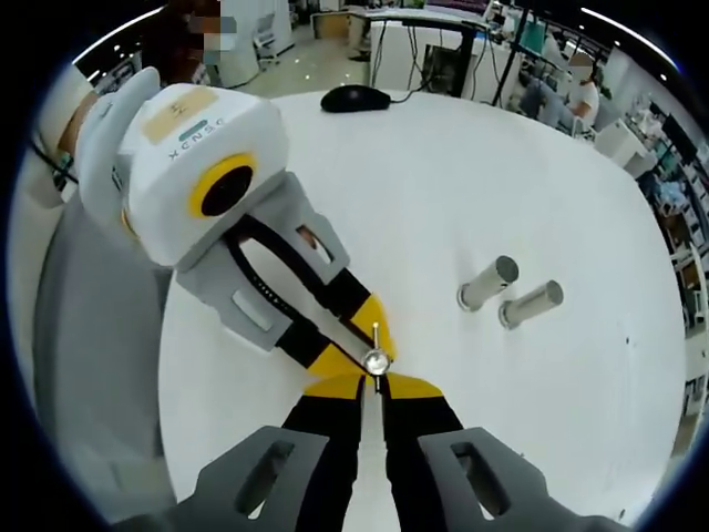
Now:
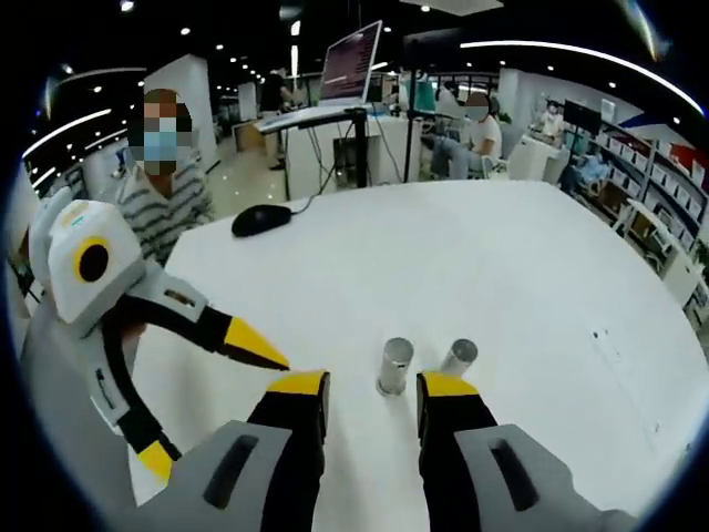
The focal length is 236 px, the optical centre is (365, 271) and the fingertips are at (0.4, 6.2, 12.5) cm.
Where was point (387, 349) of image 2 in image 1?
[497, 264]
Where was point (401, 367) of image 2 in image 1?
[504, 286]
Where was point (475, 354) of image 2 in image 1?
[561, 299]
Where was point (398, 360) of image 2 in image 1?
[504, 278]
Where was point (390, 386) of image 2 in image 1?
[471, 301]
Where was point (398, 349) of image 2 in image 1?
[506, 267]
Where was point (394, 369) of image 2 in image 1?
[491, 286]
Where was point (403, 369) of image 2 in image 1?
[503, 288]
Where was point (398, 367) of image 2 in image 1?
[501, 285]
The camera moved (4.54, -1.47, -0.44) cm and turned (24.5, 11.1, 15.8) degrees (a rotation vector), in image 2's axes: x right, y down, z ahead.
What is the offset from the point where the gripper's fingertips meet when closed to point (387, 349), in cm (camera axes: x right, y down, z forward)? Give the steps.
Same point in image 1: (497, 264)
Lens distortion: too large to triangulate
Estimated depth ≈ 14.3 cm
Right of the camera ≈ 1.4 cm
Down from the camera ≈ 5.0 cm
From the fingertips = (right, down, depth) - fingertips = (1.4, 5.0, 14.3) - (0.4, 6.2, 12.5) = (1.0, -1.2, 1.8) cm
Would closing now pinch that exact spot? no
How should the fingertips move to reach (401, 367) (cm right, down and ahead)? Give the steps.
Same point in image 1: (504, 286)
Lens distortion: too large to triangulate
Estimated depth ≈ 13.9 cm
Right of the camera ≈ 2.3 cm
Down from the camera ≈ 6.1 cm
From the fingertips = (right, down, depth) - fingertips = (2.3, 6.1, 13.9) - (0.4, 6.2, 12.5) = (1.9, -0.1, 1.4) cm
Would closing now pinch that exact spot? maybe
